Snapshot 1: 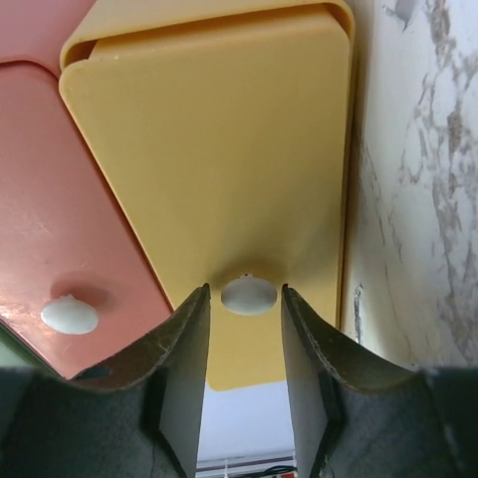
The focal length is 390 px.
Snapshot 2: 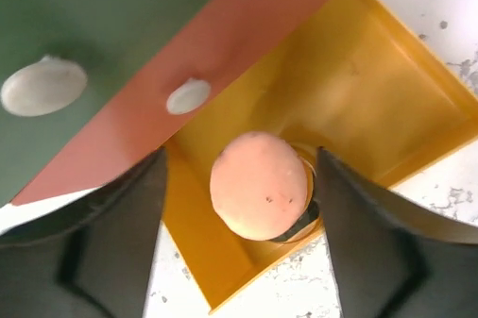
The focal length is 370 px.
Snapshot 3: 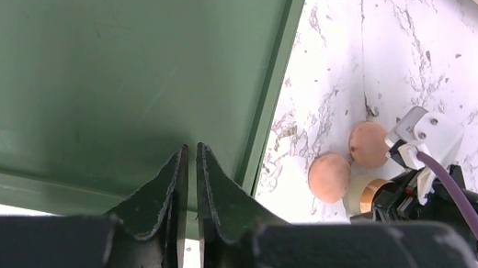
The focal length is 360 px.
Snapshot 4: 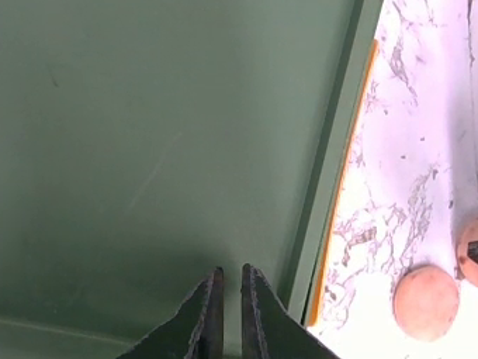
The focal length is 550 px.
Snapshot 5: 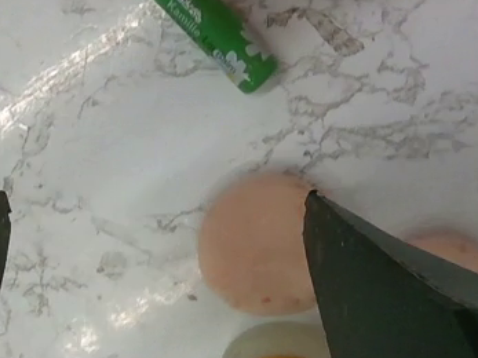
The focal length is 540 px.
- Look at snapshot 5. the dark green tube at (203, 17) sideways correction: Right: 1.8 cm
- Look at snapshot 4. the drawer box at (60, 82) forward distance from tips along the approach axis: 3.0 cm
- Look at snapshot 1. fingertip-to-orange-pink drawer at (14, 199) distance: 8.3 cm
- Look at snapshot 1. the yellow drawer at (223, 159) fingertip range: 6.0 cm
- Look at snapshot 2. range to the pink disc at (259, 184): 20.2 cm
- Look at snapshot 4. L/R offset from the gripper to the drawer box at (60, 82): Left: 4.1 cm
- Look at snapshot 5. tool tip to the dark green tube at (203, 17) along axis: 8.7 cm
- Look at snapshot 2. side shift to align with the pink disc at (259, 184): Right: 0.9 cm
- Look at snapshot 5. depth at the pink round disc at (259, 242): 21.3 cm
